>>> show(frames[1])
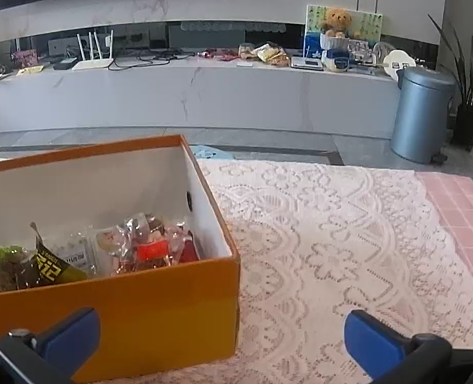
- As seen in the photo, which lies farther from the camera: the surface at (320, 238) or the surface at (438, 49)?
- The surface at (438, 49)
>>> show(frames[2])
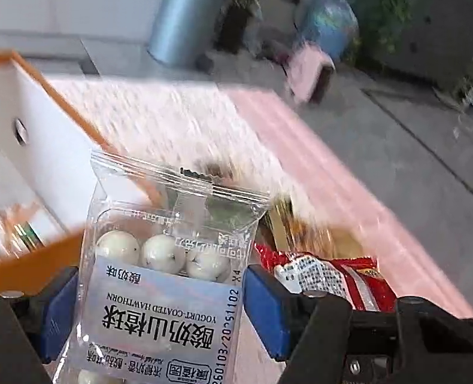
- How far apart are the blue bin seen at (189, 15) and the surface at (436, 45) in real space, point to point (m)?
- 2.07 m
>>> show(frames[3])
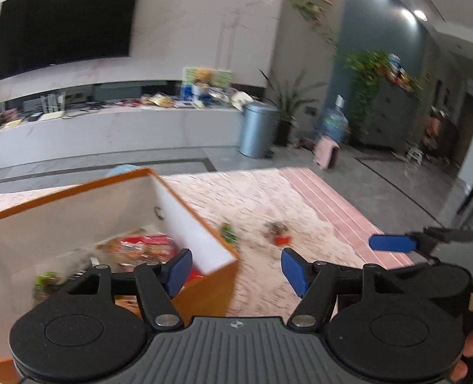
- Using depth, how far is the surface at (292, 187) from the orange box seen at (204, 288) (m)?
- 0.44 m
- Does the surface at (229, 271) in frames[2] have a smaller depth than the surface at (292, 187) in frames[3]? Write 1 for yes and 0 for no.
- 1
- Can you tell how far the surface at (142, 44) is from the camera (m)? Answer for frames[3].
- 1.36 m
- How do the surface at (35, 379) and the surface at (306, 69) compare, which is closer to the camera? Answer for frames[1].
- The surface at (35, 379)
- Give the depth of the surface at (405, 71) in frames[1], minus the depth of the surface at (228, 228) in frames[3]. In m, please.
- 1.10 m
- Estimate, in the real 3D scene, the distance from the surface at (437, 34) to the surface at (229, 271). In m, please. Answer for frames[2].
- 3.21 m
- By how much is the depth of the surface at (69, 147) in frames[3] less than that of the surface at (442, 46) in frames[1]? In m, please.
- 0.40 m
